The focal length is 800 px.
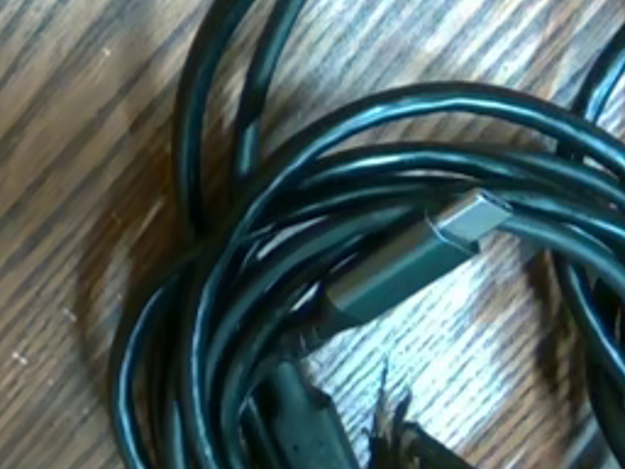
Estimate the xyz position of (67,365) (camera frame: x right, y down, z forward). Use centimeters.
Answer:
(-4.6, 2.5, 14.5)

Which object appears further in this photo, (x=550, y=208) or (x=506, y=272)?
(x=506, y=272)

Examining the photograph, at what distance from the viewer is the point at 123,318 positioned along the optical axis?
0.136 meters

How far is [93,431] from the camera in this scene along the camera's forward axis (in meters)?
0.150

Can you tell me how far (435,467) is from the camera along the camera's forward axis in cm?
8.5

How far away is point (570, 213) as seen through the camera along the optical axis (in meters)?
0.133

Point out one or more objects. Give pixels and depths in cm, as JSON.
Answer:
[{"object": "plug", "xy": [411, 255], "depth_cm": 12.1}]

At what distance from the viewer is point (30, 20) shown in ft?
0.411

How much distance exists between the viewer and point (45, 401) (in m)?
0.147

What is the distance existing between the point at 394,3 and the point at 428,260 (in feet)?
0.153

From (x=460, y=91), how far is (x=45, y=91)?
0.222 feet

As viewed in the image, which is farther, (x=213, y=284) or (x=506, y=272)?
(x=506, y=272)

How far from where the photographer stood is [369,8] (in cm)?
13.8

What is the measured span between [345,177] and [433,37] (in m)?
0.032

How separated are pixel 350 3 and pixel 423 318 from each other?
2.38 inches

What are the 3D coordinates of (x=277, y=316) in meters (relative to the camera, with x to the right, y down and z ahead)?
(-0.006, 0.013, 0.132)

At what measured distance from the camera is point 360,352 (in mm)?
158

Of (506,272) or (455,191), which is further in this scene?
(506,272)
